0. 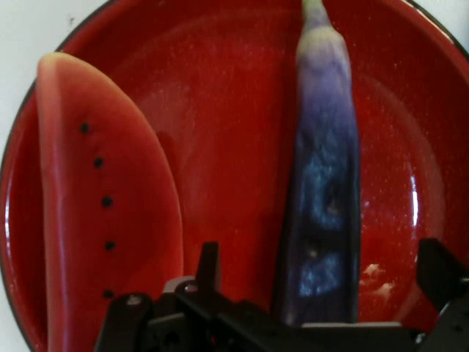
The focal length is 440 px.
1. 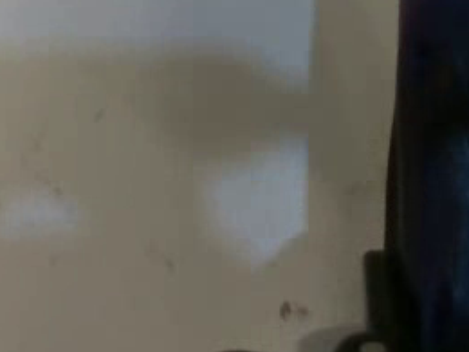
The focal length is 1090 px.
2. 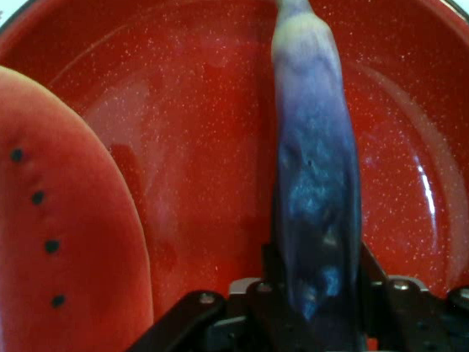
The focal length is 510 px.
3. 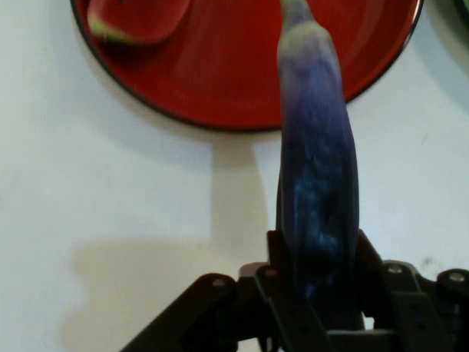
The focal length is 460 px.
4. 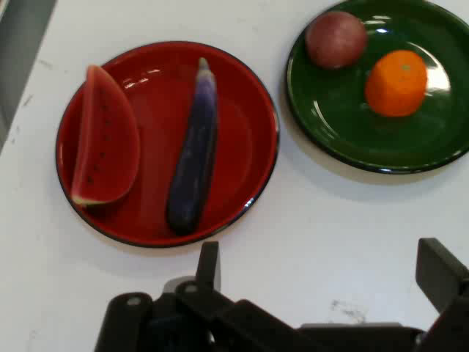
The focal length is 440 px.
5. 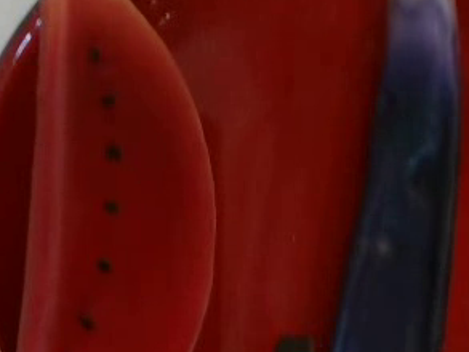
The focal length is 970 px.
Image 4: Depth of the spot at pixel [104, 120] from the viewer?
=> 18.0 inches
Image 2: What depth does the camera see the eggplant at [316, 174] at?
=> 6.5 inches
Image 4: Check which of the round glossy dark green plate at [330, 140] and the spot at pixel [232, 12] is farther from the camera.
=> the spot at pixel [232, 12]
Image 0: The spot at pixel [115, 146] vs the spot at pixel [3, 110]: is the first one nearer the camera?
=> yes
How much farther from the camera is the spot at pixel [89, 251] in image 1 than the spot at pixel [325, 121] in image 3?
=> 3.3 inches
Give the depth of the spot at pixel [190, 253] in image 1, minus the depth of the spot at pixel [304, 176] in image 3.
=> 3.3 inches
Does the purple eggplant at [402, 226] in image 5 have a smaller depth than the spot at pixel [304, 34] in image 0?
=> no
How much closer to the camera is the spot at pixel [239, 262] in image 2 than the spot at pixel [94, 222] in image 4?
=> 9.1 inches
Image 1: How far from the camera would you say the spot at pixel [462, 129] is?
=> 6.0 inches
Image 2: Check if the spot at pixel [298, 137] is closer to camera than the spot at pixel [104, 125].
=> yes
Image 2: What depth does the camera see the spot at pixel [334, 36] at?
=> 8.5 inches
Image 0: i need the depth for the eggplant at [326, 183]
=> 8.0 inches
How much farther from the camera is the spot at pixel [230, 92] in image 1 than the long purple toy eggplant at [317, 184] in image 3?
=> 3.4 inches
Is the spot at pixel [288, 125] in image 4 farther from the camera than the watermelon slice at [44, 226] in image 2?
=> yes
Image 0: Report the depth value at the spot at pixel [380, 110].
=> 9.2 inches
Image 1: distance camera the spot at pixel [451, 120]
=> 6.0 inches
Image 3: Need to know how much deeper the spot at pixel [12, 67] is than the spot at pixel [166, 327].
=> 9.2 inches
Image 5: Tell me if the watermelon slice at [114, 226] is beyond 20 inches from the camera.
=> no
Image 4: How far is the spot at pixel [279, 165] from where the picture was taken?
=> 19.2 inches
